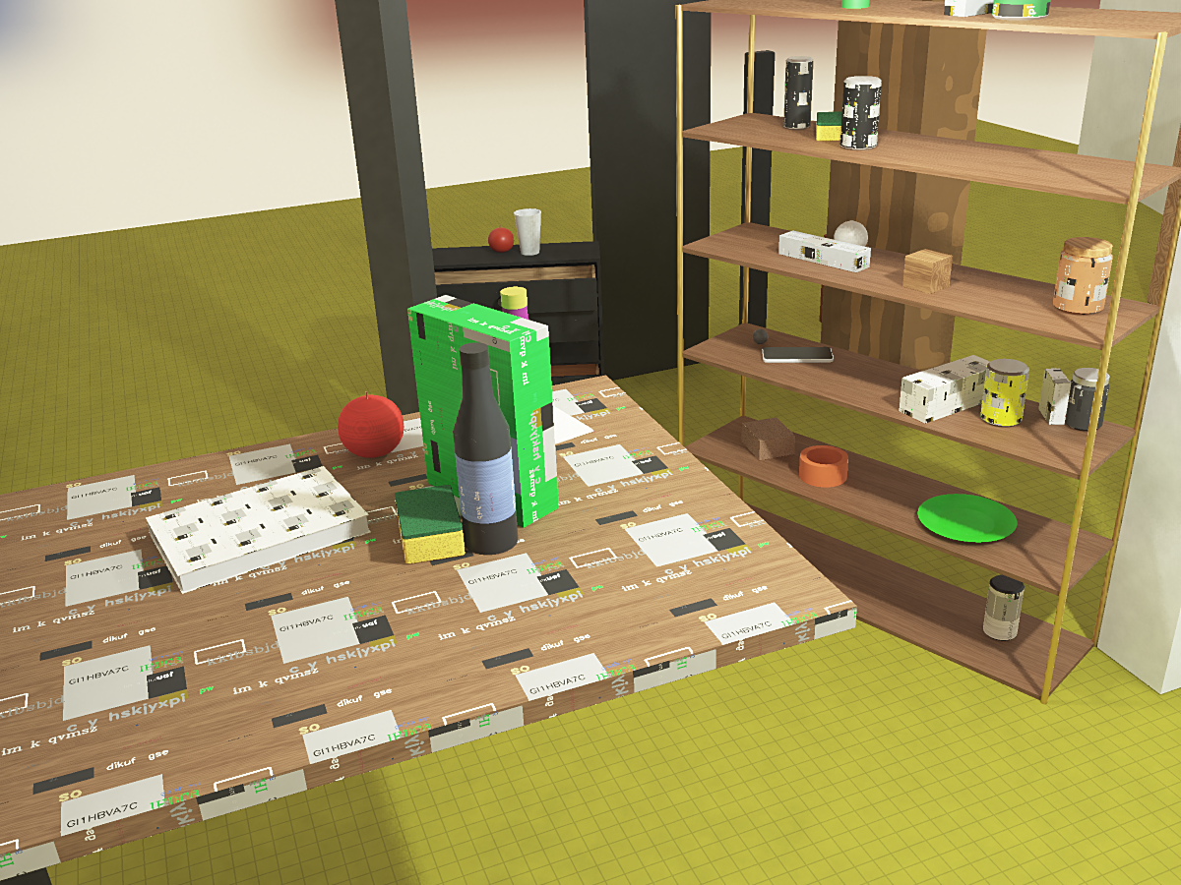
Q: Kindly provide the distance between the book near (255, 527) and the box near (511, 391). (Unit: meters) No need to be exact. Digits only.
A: 0.3
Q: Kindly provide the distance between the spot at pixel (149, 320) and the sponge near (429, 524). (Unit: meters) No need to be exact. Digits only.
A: 3.4
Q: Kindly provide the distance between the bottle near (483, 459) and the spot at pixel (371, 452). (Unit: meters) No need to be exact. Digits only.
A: 0.3
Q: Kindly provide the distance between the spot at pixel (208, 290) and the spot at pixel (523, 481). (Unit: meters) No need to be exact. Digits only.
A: 3.6
